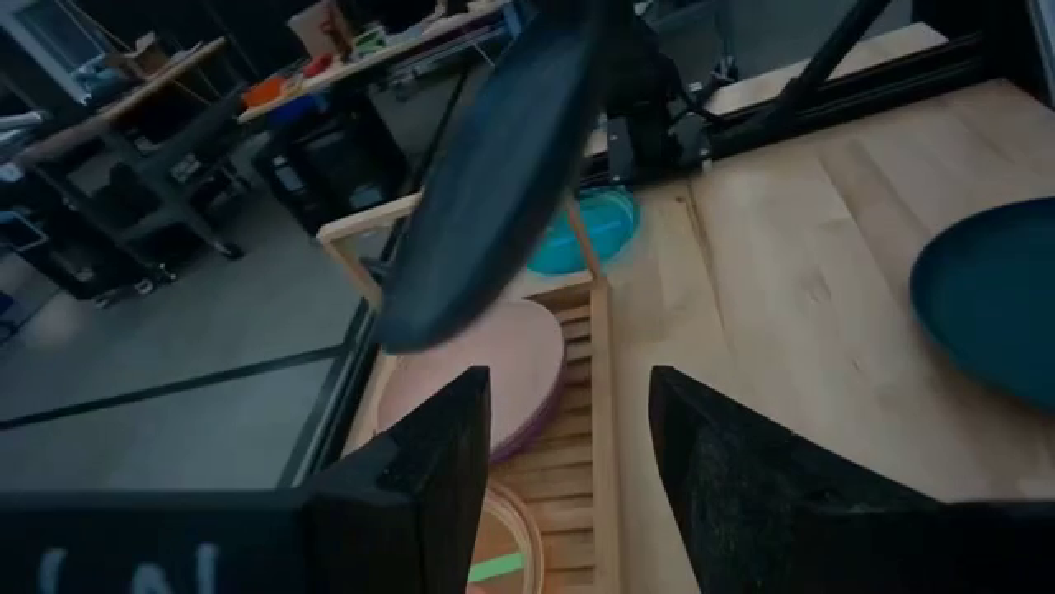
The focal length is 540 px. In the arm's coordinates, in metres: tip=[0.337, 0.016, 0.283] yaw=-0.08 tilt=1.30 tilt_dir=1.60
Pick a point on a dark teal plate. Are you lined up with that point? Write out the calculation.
Dark teal plate: pixel (983, 271)
Going straight down, the gripper lands: below the image
Gap right in the image: about 0.255 m
Gap up in the image: about 0.259 m
Image right, in the arm's axes = (cos(yaw), sin(yaw)) = (cos(-0.08), sin(-0.08)) = (0.997, -0.080)
Image up, in the arm's axes = (-sin(yaw), cos(yaw)) = (0.080, 0.997)
Move = gap right * image right + gap up * image up = 0.255 * (0.997, -0.080) + 0.259 * (0.080, 0.997) = (0.275, 0.238) m
Target = tip + move = (0.337, 0.016) + (0.275, 0.238) = (0.612, 0.254) m
Length of the move = sqrt(0.275^2 + 0.238^2) = 0.364 m
Lined up (within 0.02 m)? 0.364 >= 0.02, so no
